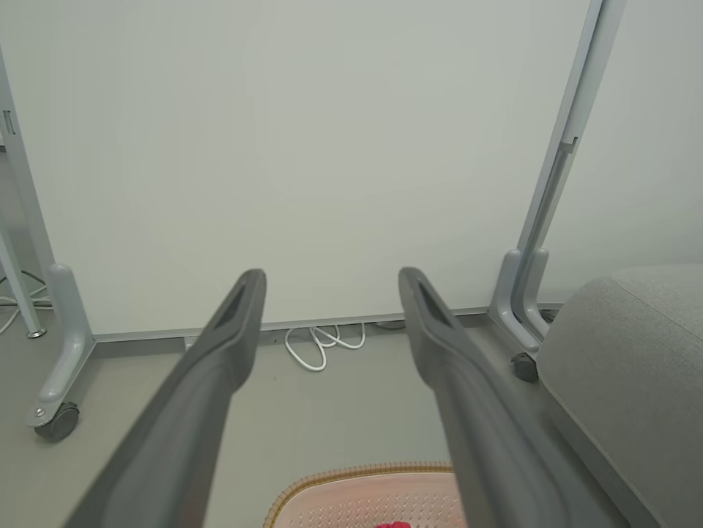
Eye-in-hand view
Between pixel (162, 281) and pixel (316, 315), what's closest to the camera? pixel (162, 281)
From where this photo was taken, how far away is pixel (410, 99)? 25.0 inches
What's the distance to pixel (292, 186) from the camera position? 26.1 inches
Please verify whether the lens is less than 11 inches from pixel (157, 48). no
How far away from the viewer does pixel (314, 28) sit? 21.6 inches
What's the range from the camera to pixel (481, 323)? 39.0 inches
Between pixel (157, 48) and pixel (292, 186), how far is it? 11.7 inches
